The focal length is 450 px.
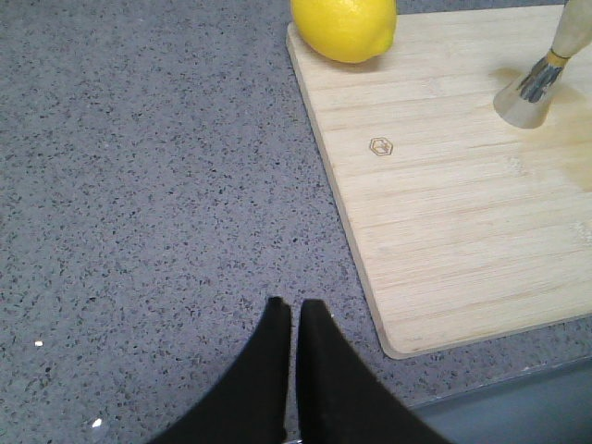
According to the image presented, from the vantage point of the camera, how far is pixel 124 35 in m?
0.382

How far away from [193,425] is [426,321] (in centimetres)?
22.3

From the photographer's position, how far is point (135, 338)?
10.25 inches

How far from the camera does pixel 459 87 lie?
363 mm

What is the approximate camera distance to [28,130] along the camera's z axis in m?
0.324

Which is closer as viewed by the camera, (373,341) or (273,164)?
(373,341)

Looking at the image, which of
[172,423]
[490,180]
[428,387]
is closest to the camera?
[172,423]

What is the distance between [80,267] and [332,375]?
0.244 meters

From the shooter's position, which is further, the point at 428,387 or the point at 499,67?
the point at 499,67

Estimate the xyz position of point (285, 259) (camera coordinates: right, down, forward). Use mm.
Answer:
(-7, 36, 294)

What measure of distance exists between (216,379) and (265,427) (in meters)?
0.206

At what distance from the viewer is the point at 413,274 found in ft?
0.910

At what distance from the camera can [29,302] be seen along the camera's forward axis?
10.42 inches

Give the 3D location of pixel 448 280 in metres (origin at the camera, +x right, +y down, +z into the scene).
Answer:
(0.092, 0.047, 0.277)

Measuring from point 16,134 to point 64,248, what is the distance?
100 mm

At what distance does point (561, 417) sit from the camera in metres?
0.258

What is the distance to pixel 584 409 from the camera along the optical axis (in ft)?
0.855

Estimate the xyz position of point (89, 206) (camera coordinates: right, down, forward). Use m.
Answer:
(-0.135, 0.002, 0.299)

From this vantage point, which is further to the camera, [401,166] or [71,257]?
[401,166]

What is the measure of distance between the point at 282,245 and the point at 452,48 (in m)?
0.229

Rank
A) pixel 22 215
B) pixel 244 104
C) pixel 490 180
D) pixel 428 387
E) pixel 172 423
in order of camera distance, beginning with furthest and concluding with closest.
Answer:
pixel 244 104
pixel 490 180
pixel 22 215
pixel 428 387
pixel 172 423

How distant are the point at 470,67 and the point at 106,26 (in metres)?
0.303

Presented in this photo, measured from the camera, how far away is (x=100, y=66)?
0.362 metres
